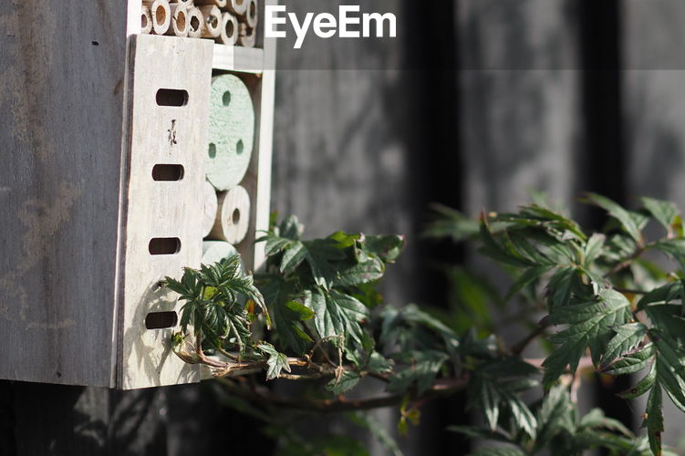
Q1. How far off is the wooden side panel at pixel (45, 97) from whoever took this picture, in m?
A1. 0.577

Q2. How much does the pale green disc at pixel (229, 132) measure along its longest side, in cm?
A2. 4.6

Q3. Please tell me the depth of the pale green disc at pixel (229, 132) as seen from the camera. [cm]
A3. 63.9

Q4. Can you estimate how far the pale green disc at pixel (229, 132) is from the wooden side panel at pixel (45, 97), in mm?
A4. 87

